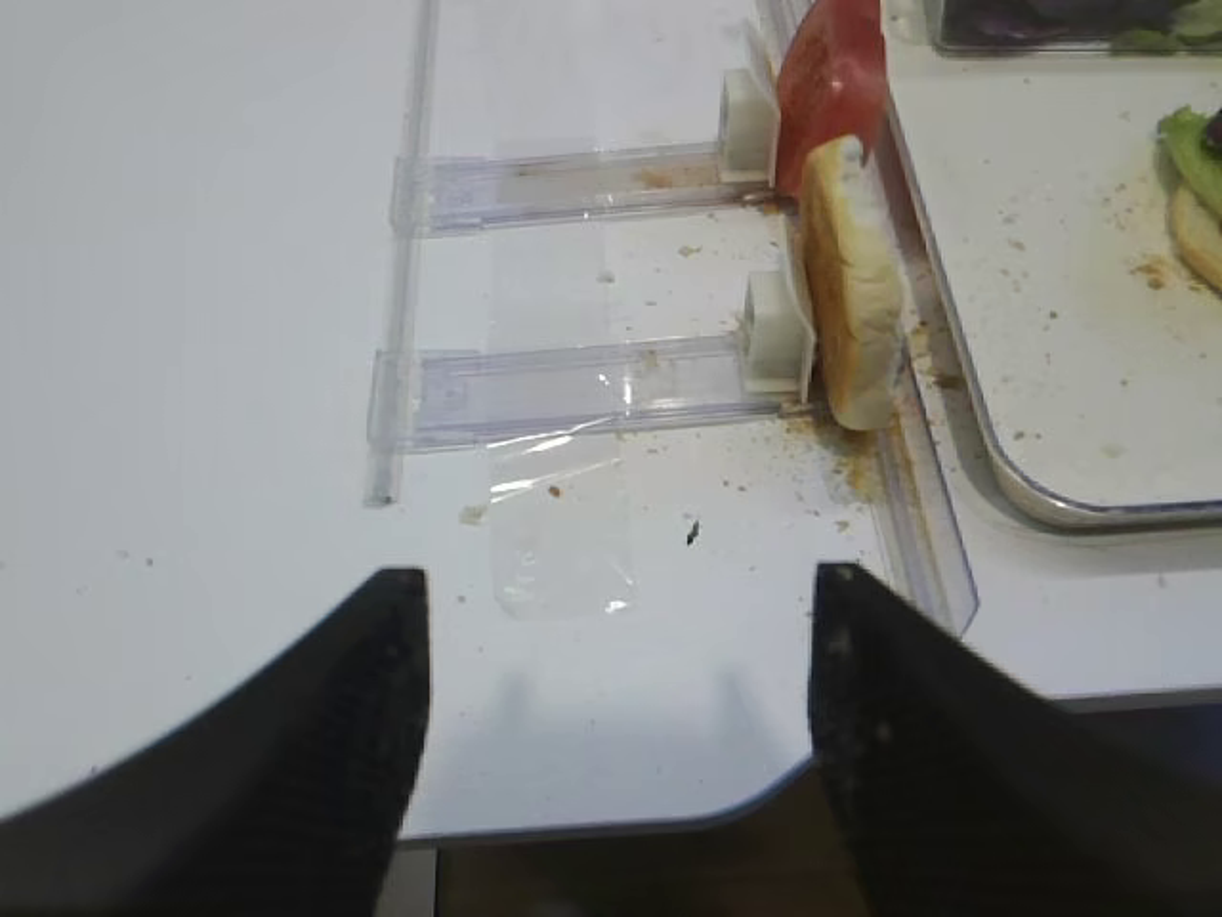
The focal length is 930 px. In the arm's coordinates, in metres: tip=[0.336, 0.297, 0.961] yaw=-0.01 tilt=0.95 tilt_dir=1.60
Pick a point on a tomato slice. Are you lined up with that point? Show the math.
Tomato slice: pixel (833, 71)
Going straight down, the gripper lands at: (645, 836)
Error right in the picture ≈ 0.073 m
Error up in the picture ≈ 0.232 m
Picture right, in the arm's axes = (cos(yaw), sin(yaw)) = (cos(-0.01), sin(-0.01)) = (1.000, -0.010)
Picture up, in the arm's axes = (-sin(yaw), cos(yaw)) = (0.010, 1.000)
Move = error right × picture right + error up × picture up = 0.073 × (1.000, -0.010) + 0.232 × (0.010, 1.000) = (0.075, 0.231) m
Goal = tip + move = (0.336, 0.297) + (0.075, 0.231) = (0.411, 0.528) m
Distance to move = √(0.075² + 0.231²) = 0.243 m
Lined up (within 0.02 m)? 0.243 ≥ 0.02, so no
